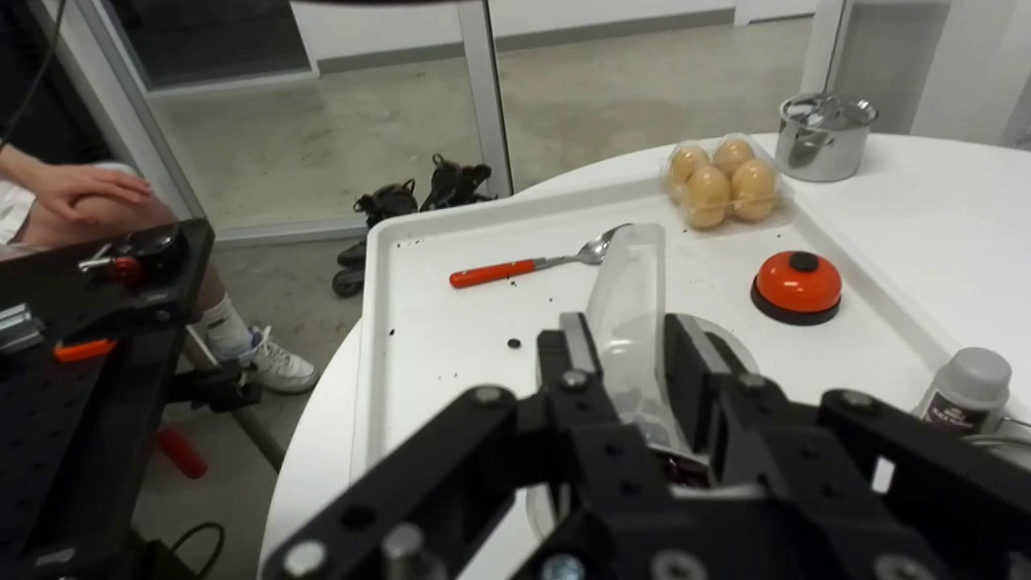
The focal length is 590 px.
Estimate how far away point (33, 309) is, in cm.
50.7
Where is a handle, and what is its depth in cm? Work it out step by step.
Location: (474, 276)
Edges: (450, 281), (535, 265)
Size in pixels = sqrt((535 - 450)**2 + (281 - 265)**2) = 86 px
Physical size ~ 8.6 cm
Distance from the camera = focal length * physical size / size in pixels = 590 * 8.6 / 86 = 59.0 cm
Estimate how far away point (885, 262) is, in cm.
55.0
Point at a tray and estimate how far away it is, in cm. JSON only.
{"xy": [875, 353], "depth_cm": 46.5}
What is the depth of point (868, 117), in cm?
63.3
